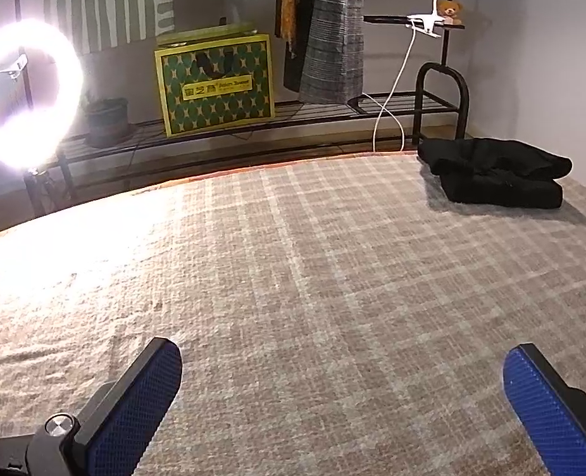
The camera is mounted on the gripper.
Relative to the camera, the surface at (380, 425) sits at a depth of 292 millimetres.
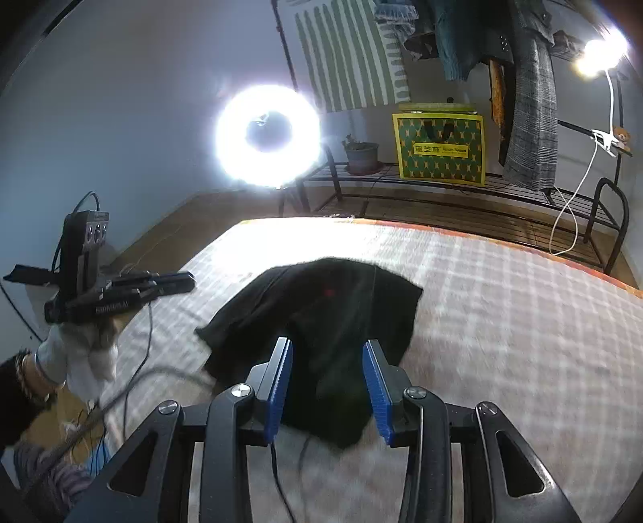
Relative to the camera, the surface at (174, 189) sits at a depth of 2039 millimetres.
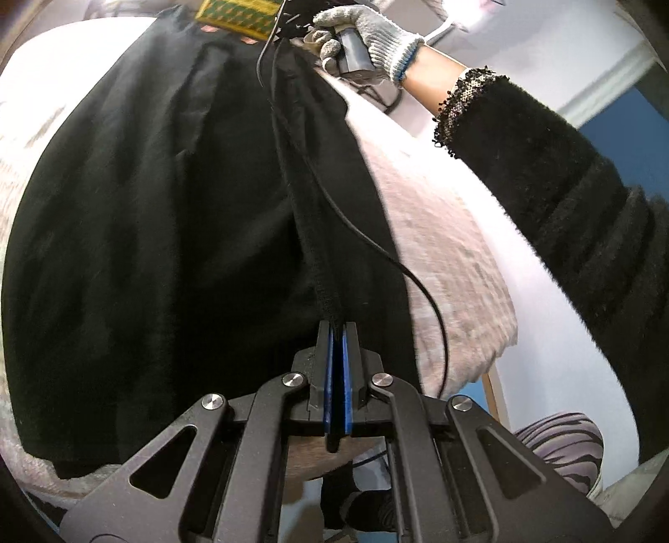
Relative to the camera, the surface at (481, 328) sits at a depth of 333 millimetres.
